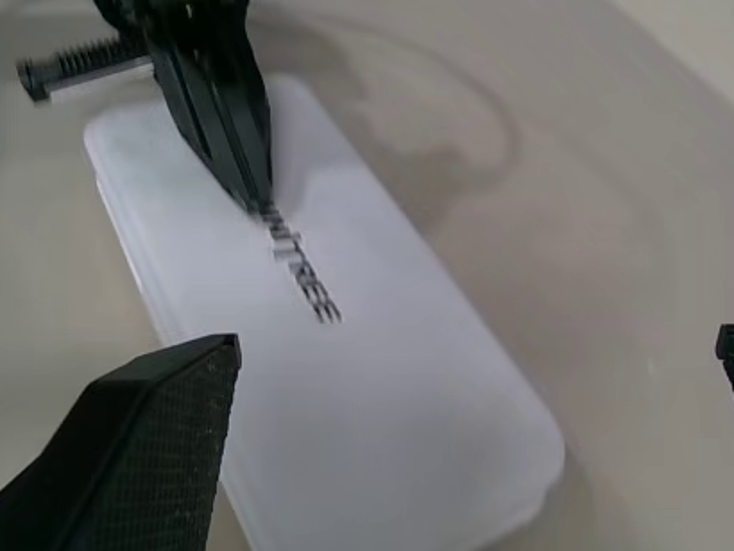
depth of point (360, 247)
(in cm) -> 24.5 cm
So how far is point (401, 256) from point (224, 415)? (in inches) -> 6.0 in
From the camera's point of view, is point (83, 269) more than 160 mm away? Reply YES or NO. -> YES
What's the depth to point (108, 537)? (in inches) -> 2.5 in
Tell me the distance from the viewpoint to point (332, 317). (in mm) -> 223 mm
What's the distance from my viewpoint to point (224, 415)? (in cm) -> 9.9 cm
